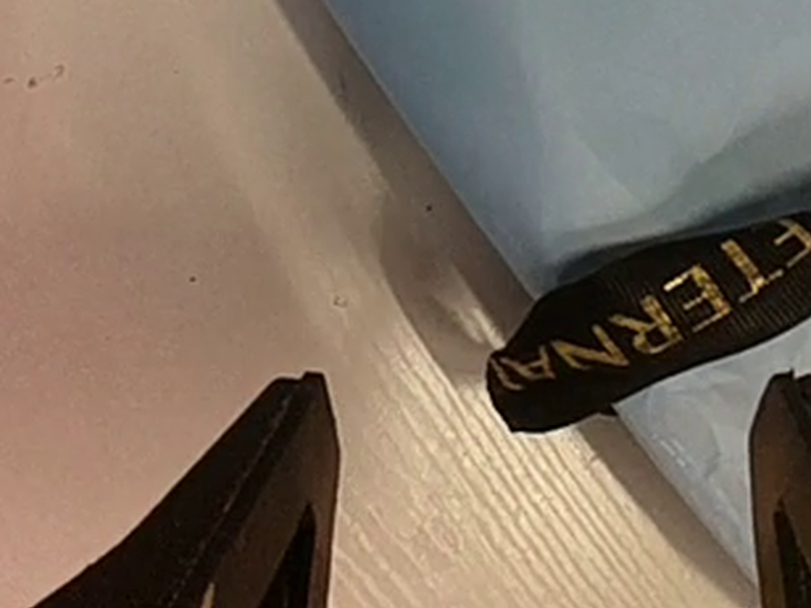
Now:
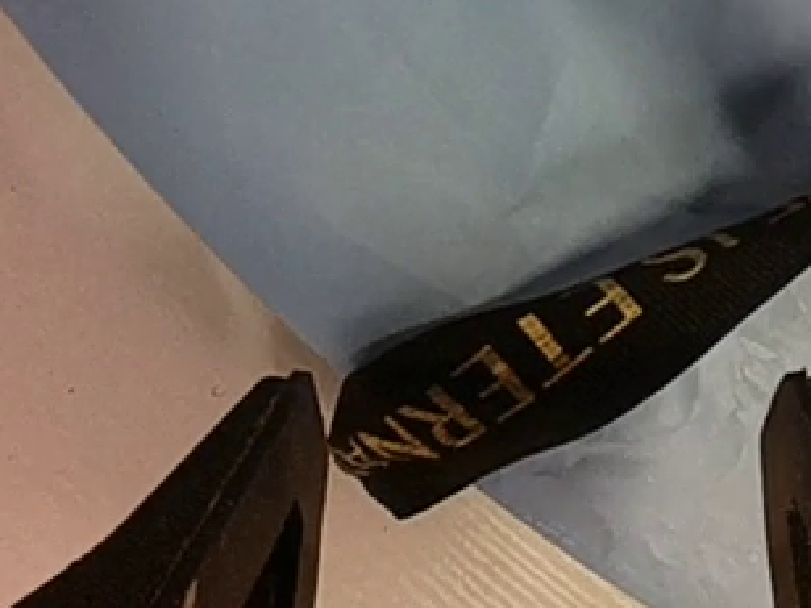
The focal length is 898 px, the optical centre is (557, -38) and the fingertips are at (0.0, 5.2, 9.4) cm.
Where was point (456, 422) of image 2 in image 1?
[659, 330]
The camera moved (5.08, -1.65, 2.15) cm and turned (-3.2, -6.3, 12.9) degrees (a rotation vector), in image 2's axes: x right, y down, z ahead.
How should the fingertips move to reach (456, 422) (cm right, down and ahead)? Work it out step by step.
In image 1: (659, 330)
Lens distortion: noticeable, but triangulation still works here
Corrected for the turn = (659, 330) rotated by (3.2, 6.3, -12.9) degrees = (832, 238)
Shift in x = 832 - 456 = 376 px
Pixels from centre = 832 - 557 = 275 px
Depth = (focal length × move right - pixels from centre × move ahead) / shift = (898 × 5.08 - 275 × 2.15) / 376 = (4561.84 - 591.25) / 376 = 3970.59 / 376 = 10.6 cm
Right of the camera ≈ -1.3 cm
Down from the camera ≈ 6.0 cm
From the fingertips = (right, down, depth) - fingertips = (-1.3, 6.0, 10.6) - (0.0, 5.2, 9.4) = (-1.3, 0.8, 1.2) cm
Would closing now pinch that exact spot? maybe
